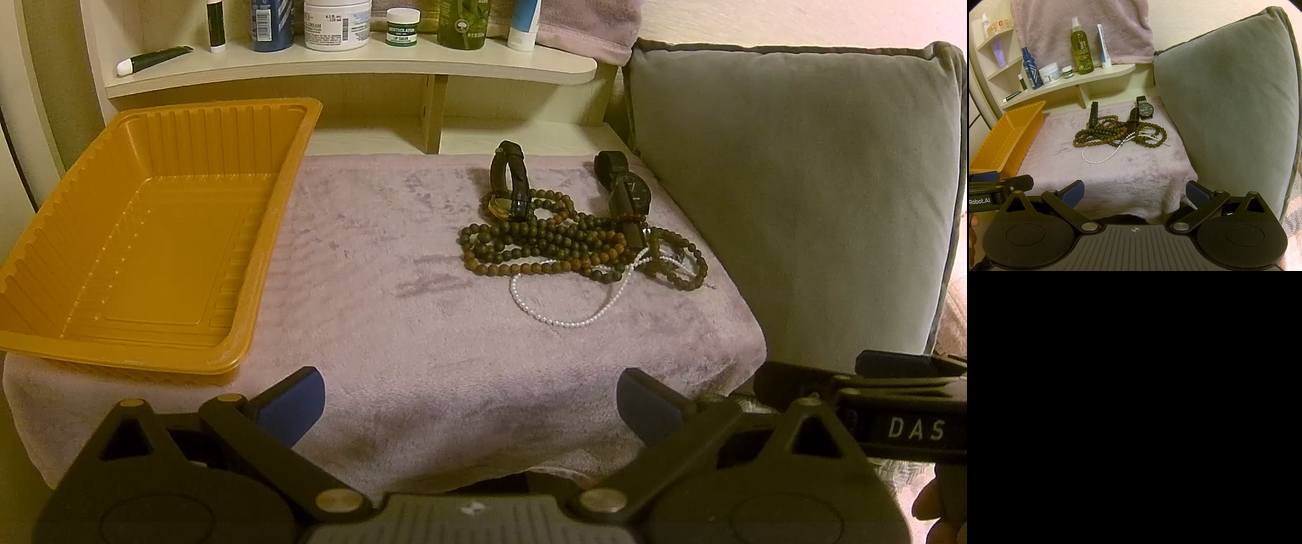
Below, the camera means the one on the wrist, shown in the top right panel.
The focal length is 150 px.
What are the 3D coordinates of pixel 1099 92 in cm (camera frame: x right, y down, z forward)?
(-13.1, -19.0, 54.9)

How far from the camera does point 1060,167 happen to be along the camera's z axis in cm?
32.5

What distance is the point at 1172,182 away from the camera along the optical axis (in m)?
0.30

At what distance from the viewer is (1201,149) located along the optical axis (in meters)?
0.29

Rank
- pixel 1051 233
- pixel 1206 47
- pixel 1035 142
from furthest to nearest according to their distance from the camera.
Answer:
pixel 1035 142 → pixel 1206 47 → pixel 1051 233

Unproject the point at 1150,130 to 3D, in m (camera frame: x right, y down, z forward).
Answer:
(0.039, -0.031, 0.375)

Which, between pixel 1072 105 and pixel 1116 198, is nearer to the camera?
pixel 1116 198

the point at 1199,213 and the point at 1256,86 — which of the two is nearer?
the point at 1199,213

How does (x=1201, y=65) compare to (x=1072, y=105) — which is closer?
(x=1201, y=65)

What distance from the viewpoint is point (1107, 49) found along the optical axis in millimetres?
428

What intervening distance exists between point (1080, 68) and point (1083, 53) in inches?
2.17

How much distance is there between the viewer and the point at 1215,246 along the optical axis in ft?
0.13

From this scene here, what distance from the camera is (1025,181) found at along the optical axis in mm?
156

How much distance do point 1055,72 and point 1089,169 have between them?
34.8cm

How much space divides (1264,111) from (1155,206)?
291 millimetres

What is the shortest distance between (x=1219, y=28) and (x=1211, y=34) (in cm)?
2.4

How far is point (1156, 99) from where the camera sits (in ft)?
1.53

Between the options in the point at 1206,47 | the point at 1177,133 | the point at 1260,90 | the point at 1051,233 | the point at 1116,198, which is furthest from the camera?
the point at 1177,133

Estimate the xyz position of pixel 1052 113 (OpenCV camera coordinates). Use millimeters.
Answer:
(-301, -109, 509)

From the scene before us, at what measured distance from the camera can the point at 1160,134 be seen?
36.1cm

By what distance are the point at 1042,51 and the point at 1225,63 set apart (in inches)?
21.14

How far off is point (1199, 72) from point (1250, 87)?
0.359 feet

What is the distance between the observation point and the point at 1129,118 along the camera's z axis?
0.42 m
